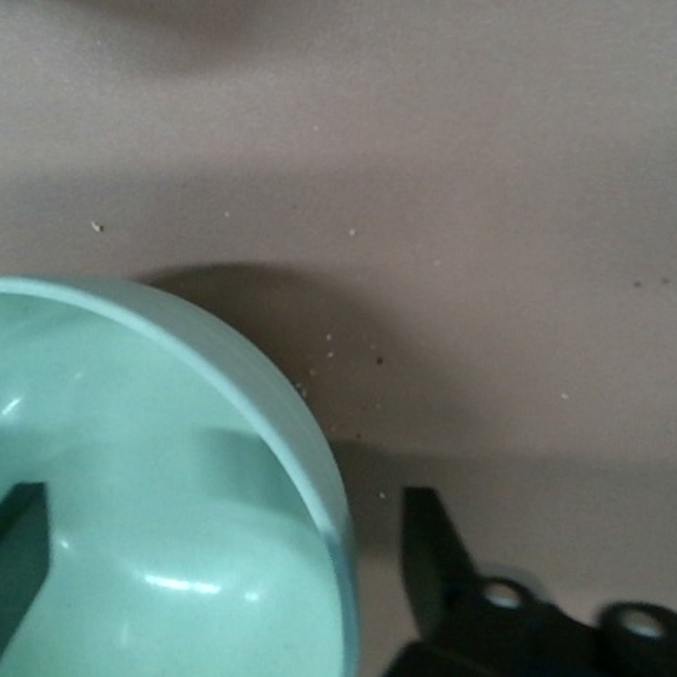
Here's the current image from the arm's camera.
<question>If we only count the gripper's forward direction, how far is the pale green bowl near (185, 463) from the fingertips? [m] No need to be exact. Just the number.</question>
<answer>0.03</answer>
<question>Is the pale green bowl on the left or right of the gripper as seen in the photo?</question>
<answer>left</answer>
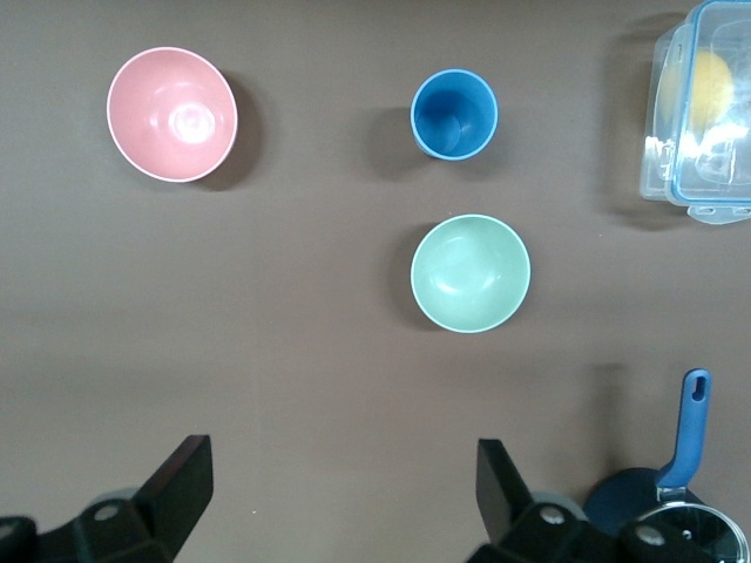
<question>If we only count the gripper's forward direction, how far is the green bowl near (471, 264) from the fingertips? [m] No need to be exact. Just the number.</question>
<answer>0.40</answer>
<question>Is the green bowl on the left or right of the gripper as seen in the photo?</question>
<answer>right</answer>
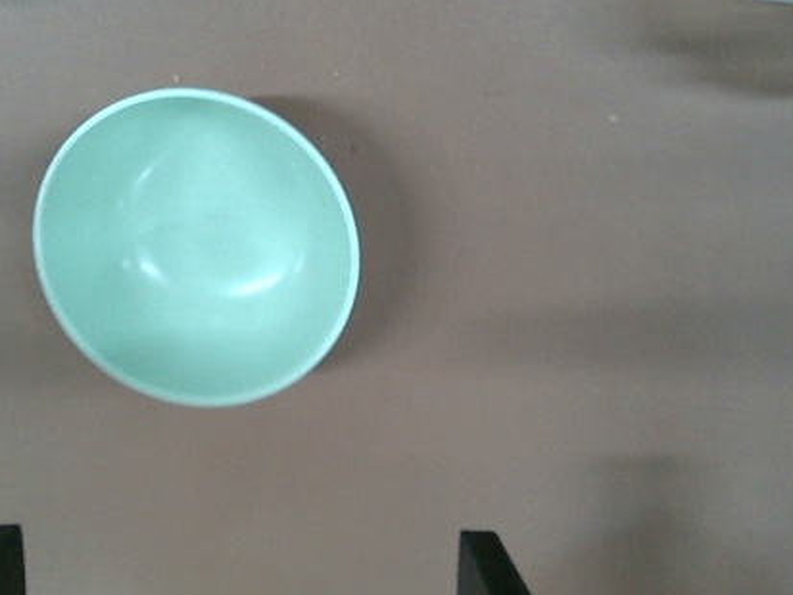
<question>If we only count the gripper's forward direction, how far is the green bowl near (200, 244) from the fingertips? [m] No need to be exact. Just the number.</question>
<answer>0.20</answer>
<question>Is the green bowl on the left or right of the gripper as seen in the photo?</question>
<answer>left</answer>
